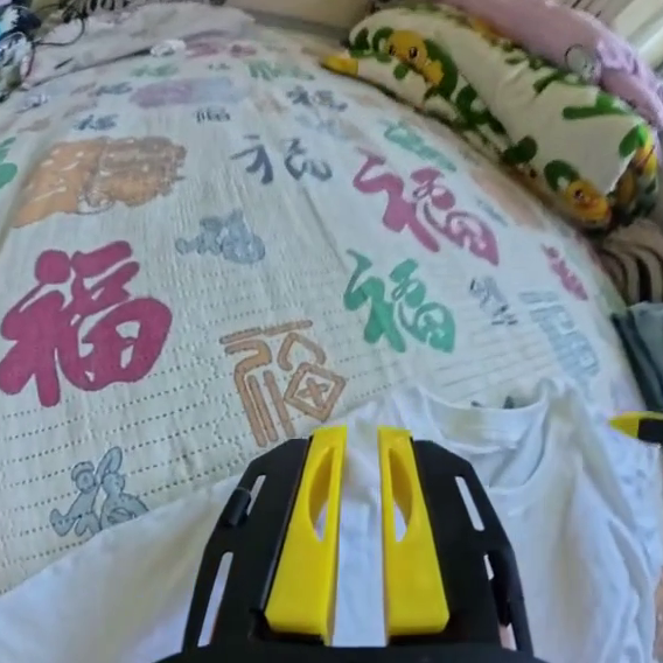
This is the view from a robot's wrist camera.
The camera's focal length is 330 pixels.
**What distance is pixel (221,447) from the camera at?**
That's 17.3 cm.

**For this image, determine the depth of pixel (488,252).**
The camera is 40.9 cm from pixel (488,252).

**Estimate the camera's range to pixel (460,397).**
24.8 cm, roughly.

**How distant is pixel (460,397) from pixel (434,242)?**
19.4 cm or so.

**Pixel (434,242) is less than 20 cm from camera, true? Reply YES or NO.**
NO

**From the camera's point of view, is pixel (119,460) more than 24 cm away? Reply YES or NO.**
NO

